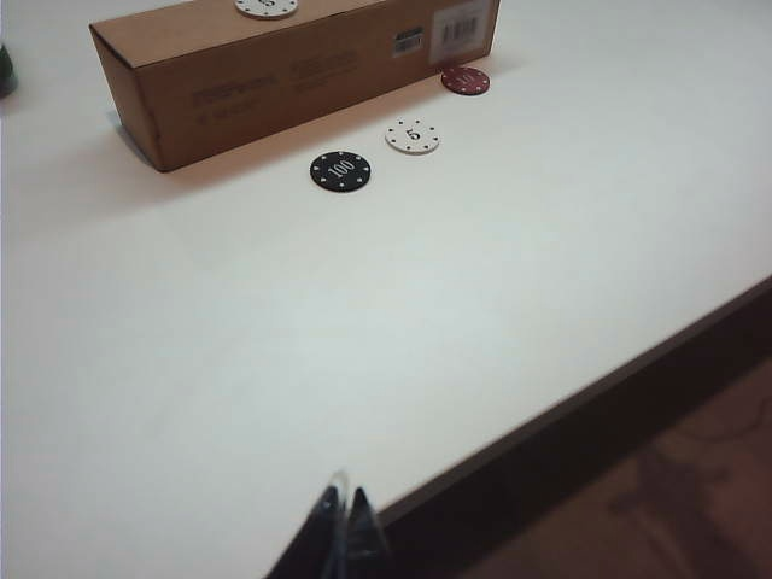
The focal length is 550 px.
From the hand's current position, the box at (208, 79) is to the left.
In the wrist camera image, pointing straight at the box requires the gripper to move up.
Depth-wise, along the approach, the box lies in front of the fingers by 27 cm.
